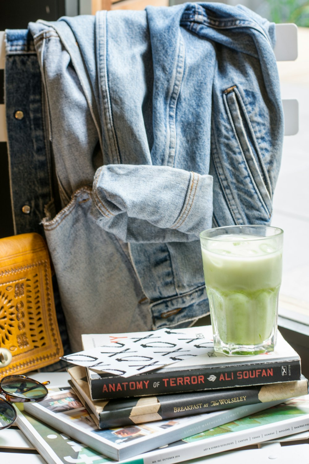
How do the black hardcover book at (x=196, y=370) and the denim jacket at (x=154, y=151) compare, which is closer to the camera?

the black hardcover book

I want the one farther from the camera, the rolled denim sleeve at (x=152, y=202) or the spot at (x=308, y=294).

the spot at (x=308, y=294)

Please report the distance between the lens and the tall drinking glass at (x=243, y=285). Report lengths in centimeters. Roughly is fine.

76 centimeters

